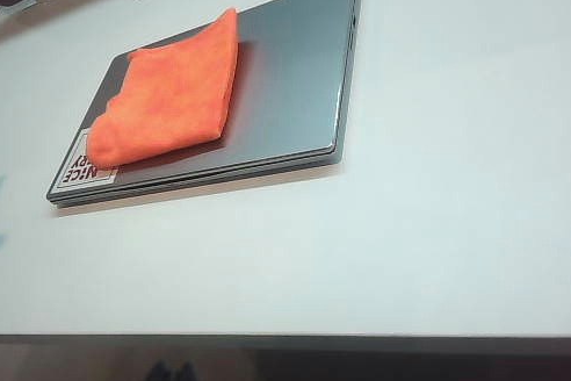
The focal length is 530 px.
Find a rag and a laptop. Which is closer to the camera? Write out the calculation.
Rag: pixel (175, 94), depth: about 52.3 cm
Laptop: pixel (298, 78), depth: about 46.8 cm
Depths: 46.8 < 52.3
Closer to the camera: laptop
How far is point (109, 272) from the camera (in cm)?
46.4
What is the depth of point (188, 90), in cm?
51.5
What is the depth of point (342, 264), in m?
0.35
